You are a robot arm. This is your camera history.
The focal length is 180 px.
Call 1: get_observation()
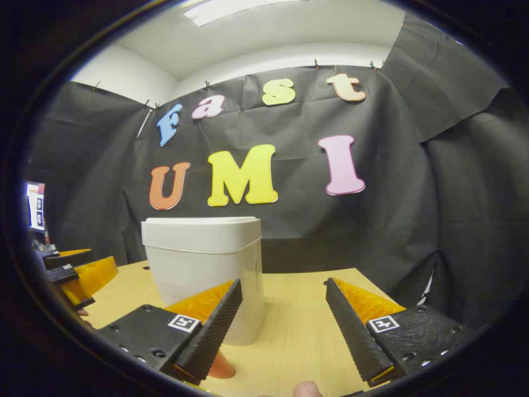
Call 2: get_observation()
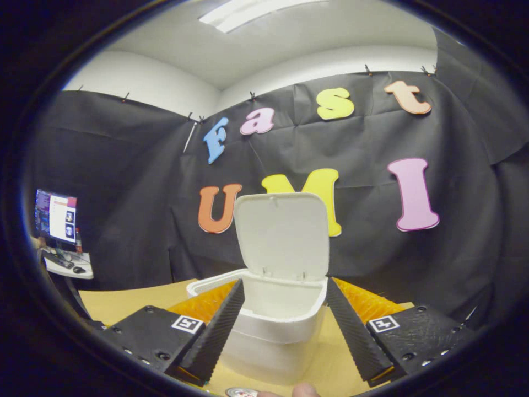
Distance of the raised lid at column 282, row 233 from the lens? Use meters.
0.334 metres
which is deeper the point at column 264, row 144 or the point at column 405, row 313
the point at column 264, row 144
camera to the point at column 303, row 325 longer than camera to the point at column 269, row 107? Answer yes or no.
no
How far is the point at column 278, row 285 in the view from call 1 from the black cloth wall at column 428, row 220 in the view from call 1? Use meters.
0.700 metres
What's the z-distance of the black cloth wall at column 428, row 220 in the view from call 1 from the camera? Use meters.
0.501 metres
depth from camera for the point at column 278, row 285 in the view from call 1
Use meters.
0.551 metres
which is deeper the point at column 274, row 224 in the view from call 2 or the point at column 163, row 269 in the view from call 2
the point at column 163, row 269 in the view from call 2
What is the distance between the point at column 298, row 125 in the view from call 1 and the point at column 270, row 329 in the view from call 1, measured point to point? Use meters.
0.892 metres
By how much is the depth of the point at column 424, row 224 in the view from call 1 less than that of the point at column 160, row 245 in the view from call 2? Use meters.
0.512 metres
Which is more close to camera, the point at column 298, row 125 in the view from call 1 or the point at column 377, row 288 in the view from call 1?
the point at column 377, row 288 in the view from call 1
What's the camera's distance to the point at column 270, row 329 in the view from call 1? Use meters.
0.298 metres
